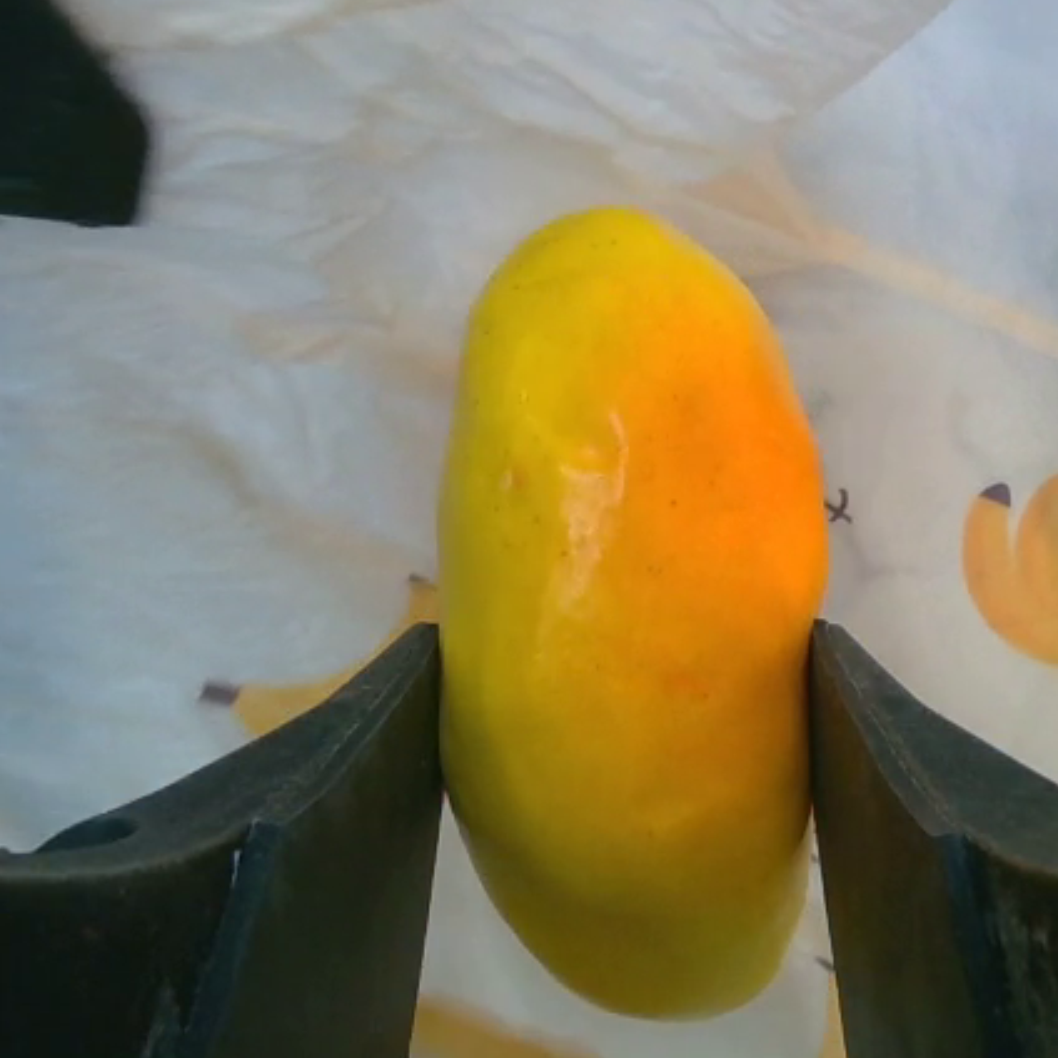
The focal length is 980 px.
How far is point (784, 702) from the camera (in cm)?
12.9
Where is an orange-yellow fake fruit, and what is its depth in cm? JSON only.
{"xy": [632, 617], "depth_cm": 11.9}
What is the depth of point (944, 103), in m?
0.313
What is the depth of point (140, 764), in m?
0.243
